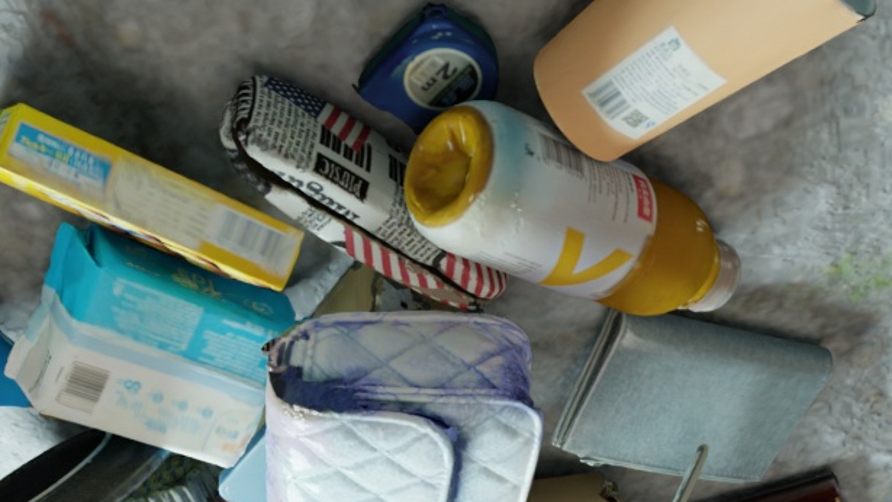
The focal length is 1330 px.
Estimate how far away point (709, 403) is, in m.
0.74
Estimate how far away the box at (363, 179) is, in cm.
62.7
